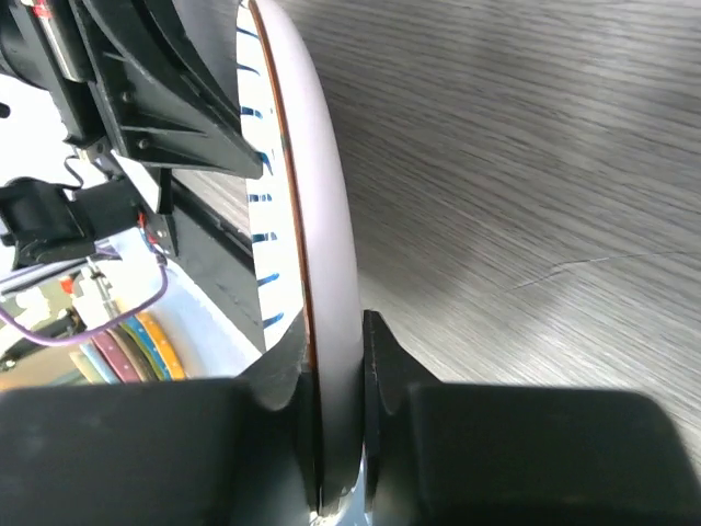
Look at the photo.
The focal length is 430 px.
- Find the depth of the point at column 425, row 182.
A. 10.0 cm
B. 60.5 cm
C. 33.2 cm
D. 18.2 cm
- D. 18.2 cm
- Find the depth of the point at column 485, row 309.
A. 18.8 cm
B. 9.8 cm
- A. 18.8 cm
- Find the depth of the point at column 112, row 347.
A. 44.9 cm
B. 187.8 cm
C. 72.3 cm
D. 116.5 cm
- C. 72.3 cm
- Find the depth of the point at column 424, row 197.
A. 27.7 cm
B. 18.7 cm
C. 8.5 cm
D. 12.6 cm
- B. 18.7 cm
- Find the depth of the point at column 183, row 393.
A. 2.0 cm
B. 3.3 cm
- B. 3.3 cm
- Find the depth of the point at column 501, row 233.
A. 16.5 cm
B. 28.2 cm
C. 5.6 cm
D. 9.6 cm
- A. 16.5 cm
